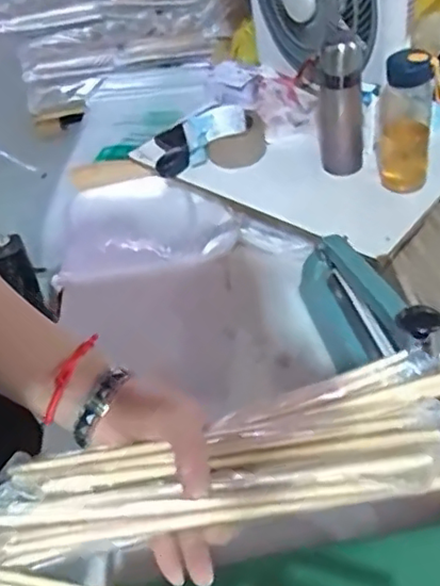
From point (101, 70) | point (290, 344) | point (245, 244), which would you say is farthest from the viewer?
point (101, 70)

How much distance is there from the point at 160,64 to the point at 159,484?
207.7 cm

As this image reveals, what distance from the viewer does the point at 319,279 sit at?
2.983 feet

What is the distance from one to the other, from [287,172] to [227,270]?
0.843 ft

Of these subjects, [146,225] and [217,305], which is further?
[146,225]

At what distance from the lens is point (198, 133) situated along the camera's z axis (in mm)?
1098

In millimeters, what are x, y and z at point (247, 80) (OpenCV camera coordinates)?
(57, -436, 1240)

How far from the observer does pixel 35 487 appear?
0.36 metres

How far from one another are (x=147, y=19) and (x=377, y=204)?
1.50m

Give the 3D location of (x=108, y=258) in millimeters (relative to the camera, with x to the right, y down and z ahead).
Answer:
(-200, -63, 1113)

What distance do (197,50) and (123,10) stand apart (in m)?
0.34

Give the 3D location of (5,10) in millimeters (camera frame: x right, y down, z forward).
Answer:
(-736, -971, 2089)

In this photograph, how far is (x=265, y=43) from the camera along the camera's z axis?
1254 millimetres

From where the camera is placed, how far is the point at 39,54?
7.236 feet

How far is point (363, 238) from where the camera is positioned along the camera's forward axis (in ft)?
3.52

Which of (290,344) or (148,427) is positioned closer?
(148,427)

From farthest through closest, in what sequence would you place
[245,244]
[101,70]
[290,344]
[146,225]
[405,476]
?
[101,70], [146,225], [245,244], [290,344], [405,476]

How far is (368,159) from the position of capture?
1.05 m

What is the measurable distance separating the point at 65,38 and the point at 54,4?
128mm

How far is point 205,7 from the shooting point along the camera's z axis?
230.0 cm

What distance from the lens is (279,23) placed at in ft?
3.81

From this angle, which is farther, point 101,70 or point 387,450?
point 101,70

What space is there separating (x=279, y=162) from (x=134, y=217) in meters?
0.31
